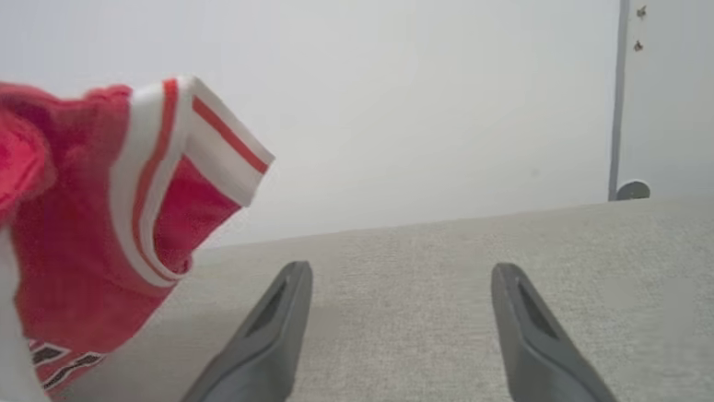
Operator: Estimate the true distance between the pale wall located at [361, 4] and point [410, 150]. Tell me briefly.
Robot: My estimate is 0.177m.
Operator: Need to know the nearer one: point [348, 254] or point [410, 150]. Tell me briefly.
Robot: Point [348, 254] is in front.
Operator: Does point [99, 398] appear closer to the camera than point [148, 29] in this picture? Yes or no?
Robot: Yes.
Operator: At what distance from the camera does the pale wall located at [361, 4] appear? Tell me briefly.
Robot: Roughly 0.526m.
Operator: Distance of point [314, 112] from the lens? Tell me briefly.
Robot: Close to 0.581m.
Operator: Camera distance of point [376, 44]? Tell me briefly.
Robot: Point [376, 44] sits about 0.540m away.
